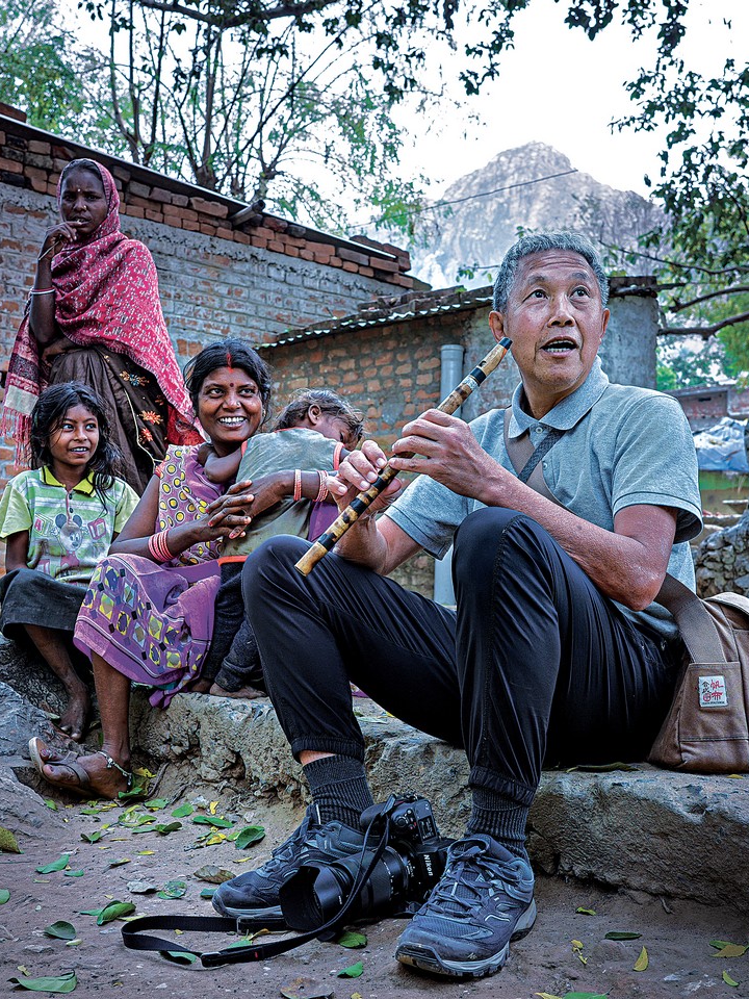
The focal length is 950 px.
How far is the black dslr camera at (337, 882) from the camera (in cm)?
172.0
